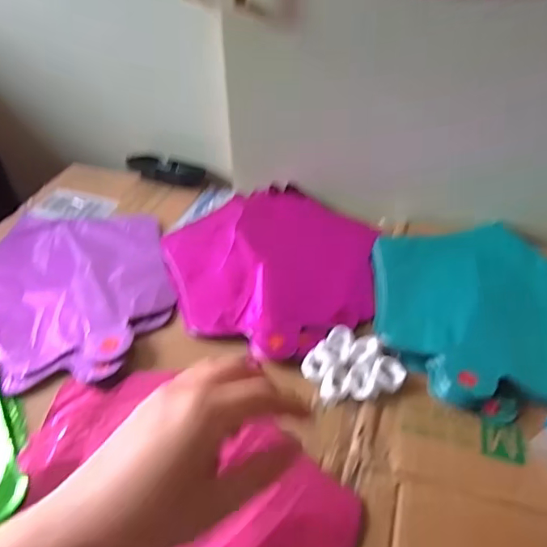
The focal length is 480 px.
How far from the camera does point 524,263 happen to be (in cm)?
53.8

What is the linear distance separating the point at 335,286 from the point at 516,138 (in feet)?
1.108

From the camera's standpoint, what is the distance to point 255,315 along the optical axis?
1.541ft

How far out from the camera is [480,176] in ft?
2.243

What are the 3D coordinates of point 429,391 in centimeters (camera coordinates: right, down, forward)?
(13.6, 10.3, 42.0)

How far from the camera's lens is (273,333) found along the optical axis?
448 millimetres

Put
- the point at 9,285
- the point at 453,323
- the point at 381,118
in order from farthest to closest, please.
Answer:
1. the point at 381,118
2. the point at 9,285
3. the point at 453,323

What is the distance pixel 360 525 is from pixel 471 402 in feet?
0.455

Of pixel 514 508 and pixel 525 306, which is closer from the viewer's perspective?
pixel 514 508

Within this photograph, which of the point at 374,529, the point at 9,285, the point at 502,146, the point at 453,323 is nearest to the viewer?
the point at 374,529

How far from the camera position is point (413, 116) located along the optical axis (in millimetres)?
712

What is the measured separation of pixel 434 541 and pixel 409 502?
0.029 m

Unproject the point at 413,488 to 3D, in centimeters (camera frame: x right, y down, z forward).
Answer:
(10.5, 16.0, 35.9)

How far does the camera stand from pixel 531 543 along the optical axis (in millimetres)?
334

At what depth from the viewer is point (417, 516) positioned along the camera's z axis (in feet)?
1.128

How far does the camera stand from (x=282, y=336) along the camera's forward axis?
0.448 meters

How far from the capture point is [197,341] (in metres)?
0.457

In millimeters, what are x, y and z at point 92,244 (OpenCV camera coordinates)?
(-212, -34, 564)

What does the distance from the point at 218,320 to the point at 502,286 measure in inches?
11.79

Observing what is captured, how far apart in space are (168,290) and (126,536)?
0.329 meters

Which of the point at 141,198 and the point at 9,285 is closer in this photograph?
the point at 9,285

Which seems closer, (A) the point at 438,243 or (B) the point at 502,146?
(A) the point at 438,243

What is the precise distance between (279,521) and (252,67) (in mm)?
628
